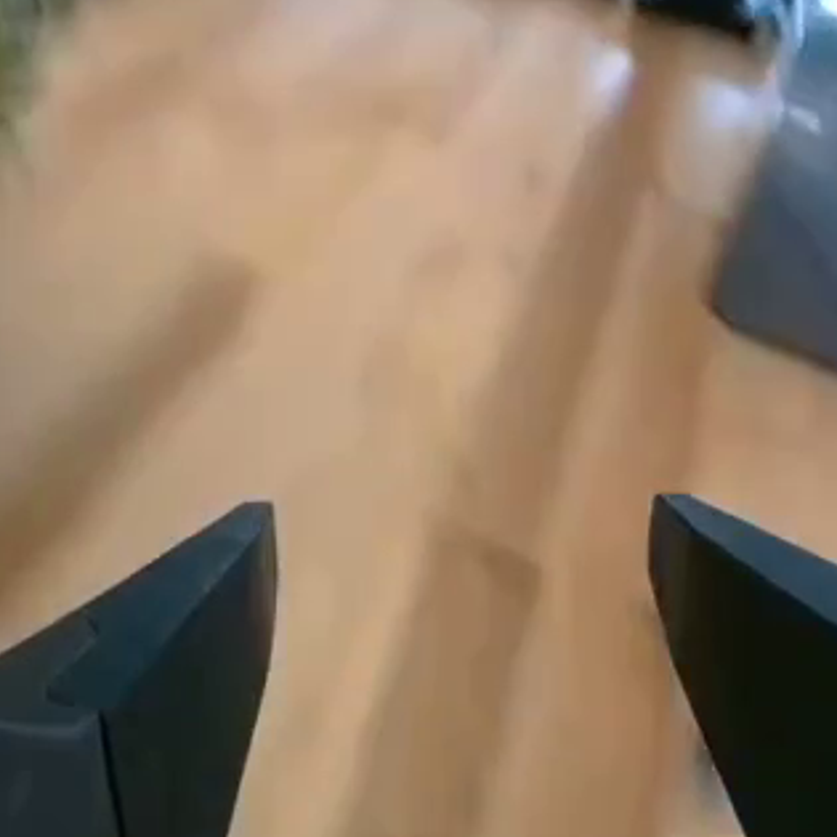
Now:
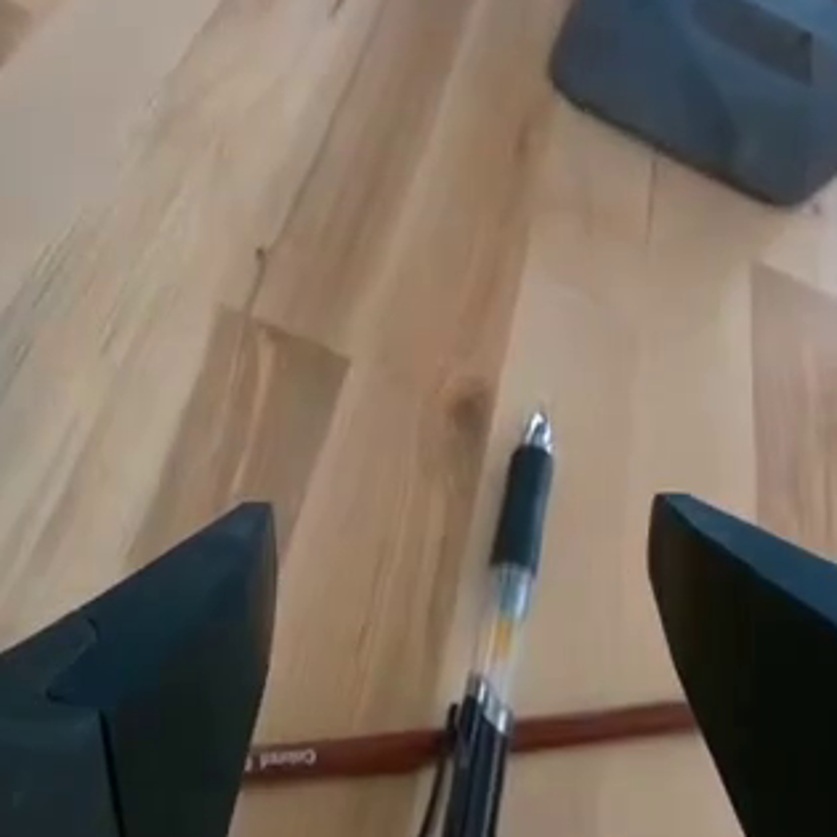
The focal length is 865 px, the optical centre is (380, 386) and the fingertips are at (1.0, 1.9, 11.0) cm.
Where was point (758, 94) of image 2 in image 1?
out of view
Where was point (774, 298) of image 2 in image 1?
out of view
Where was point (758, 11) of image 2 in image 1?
out of view
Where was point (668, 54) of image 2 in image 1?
[822, 283]
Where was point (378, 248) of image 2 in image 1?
[565, 466]
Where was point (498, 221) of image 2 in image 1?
[675, 438]
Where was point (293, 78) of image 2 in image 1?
[481, 322]
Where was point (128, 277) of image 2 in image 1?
[352, 501]
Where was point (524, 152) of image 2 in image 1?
[691, 375]
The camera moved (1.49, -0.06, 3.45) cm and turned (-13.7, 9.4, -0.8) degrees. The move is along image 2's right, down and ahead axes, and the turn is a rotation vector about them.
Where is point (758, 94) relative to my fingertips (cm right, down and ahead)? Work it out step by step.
Same point in image 1: out of view, so can't triangulate
Depth by eye ≈ 31.2 cm
Right of the camera ≈ 13.8 cm
Down from the camera ≈ -10.7 cm
From the fingertips = (right, down, depth) − fingertips = (13.8, -10.7, 31.2) − (1.0, 1.9, 11.0) = (12.8, -12.6, 20.2) cm
Between the fingers? no
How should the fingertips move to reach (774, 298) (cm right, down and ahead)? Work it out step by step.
Same point in image 1: out of view, so can't triangulate
Depth by eye ≈ 31.8 cm
Right of the camera = (x − centre x) × depth ÷ focal length = (774 − 380) × 31.8 ÷ 865 = 14.5 cm
Down from the camera = (y − centre y) × depth ÷ focal length = (298 − 386) × 31.8 ÷ 865 = -3.2 cm
From the fingertips = (right, down, depth) − fingertips = (14.5, -3.2, 31.8) − (1.0, 1.9, 11.0) = (13.5, -5.1, 20.8) cm
Between the fingers? no
